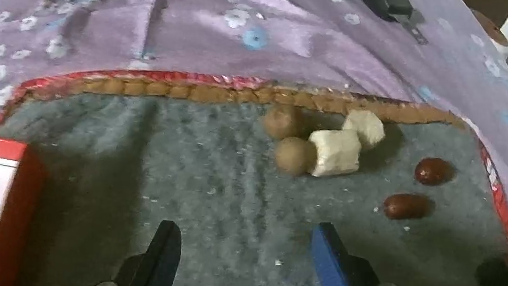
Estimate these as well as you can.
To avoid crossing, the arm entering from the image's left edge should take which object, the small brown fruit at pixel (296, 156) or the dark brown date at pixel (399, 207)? The small brown fruit.
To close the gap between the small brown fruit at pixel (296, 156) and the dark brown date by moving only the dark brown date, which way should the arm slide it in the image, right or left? Left.
